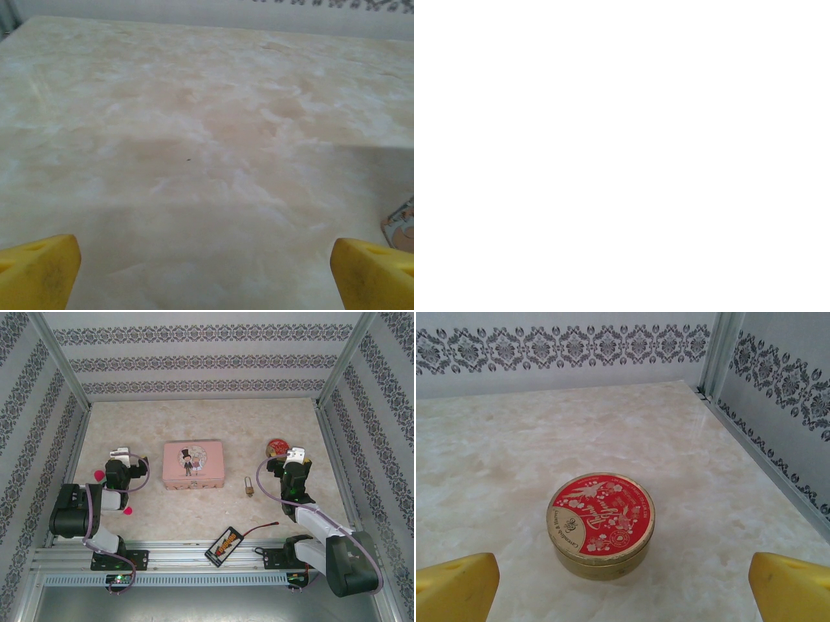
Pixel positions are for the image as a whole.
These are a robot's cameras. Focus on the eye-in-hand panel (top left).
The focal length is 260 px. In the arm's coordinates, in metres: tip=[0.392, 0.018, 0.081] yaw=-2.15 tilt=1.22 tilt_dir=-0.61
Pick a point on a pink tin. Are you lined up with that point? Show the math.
Pink tin: pixel (400, 227)
Where the gripper would land if lowered straight down: (193, 301)
Gap right in the picture ≈ 0.132 m
Gap up in the picture ≈ 0.042 m
Picture right, in the arm's axes = (cos(yaw), sin(yaw)) = (cos(-2.15), sin(-2.15)) = (-0.547, -0.837)
Picture up, in the arm's axes = (-sin(yaw), cos(yaw)) = (0.837, -0.547)
Move = gap right × picture right + gap up × picture up = 0.132 × (-0.547, -0.837) + 0.042 × (0.837, -0.547) = (-0.037, -0.133) m
Goal = tip + move = (0.392, 0.018) + (-0.037, -0.133) = (0.355, -0.115) m
Distance to move = √((-0.037)² + (-0.133)²) = 0.138 m
Lined up (within 0.02 m)? 0.138 ≥ 0.02, so no
